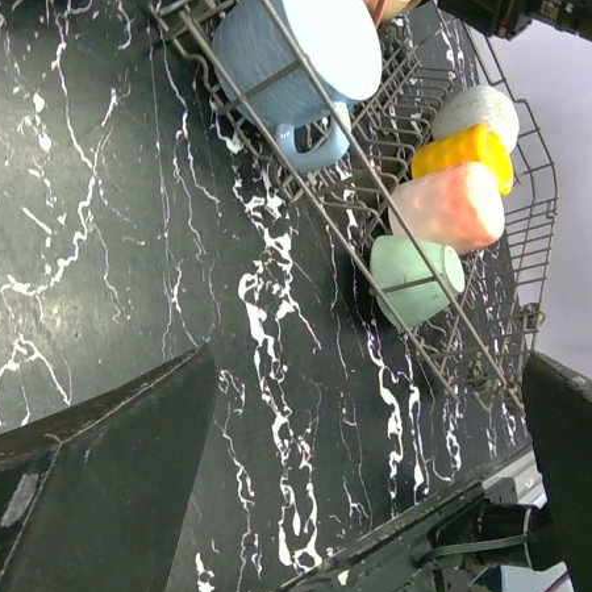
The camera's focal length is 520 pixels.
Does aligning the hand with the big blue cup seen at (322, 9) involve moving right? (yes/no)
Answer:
no
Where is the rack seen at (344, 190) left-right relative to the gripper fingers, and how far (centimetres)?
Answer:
2.8 to the left
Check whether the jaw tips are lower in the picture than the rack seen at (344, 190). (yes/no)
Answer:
yes
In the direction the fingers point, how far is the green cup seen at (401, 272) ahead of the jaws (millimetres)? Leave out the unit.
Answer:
215
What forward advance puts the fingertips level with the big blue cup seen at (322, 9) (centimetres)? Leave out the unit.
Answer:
28.2
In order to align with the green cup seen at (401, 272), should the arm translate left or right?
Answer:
right
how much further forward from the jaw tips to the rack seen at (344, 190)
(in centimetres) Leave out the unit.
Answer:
30.5
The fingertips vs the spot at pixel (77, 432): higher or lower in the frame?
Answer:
higher
